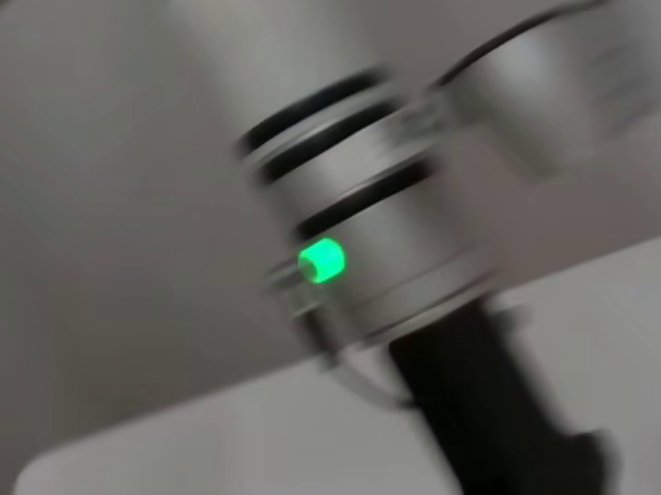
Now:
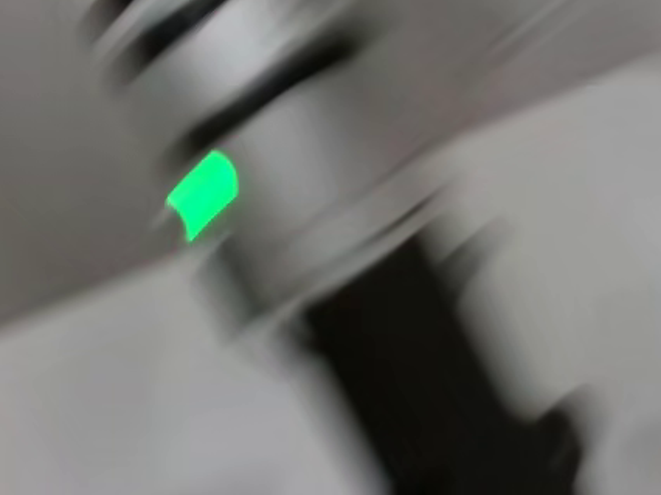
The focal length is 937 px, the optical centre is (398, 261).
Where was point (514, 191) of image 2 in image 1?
[546, 332]
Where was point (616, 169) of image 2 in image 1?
[643, 316]
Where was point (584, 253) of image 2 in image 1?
[612, 391]
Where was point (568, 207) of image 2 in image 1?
[597, 348]
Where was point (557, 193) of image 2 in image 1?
[587, 335]
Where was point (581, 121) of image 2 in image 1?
[609, 272]
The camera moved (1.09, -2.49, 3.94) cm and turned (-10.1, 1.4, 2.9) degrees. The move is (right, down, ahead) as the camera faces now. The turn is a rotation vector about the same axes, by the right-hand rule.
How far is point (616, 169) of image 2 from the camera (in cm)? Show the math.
Match in image 1: (643, 316)
Lens distortion: small
Corrected for the turn = (643, 316) rotated by (10.1, -1.4, -2.9) degrees = (618, 139)
Parallax in y = 139 − 169 = -30 px
Pixels from centre = 139 − 261 = -122 px
Depth = (focal length × move down − pixels from centre × move ahead) / parallax = (937 × (-2.49) − (-122) × 3.94) / (-30) = (-2333.13 − (-480.68)) / (-30) = -1852.45 / (-30) = 61.7 cm
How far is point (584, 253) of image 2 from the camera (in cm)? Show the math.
Match in image 1: (612, 391)
Lens distortion: small
Corrected for the turn = (612, 391) rotated by (10.1, -1.4, -2.9) degrees = (588, 215)
Parallax in y = 215 − 253 = -38 px
Pixels from centre = 215 − 261 = -46 px
Depth = (focal length × move down − pixels from centre × move ahead) / parallax = (937 × (-2.49) − (-46) × 3.94) / (-38) = (-2333.13 − (-181.24)) / (-38) = -2151.89 / (-38) = 56.6 cm
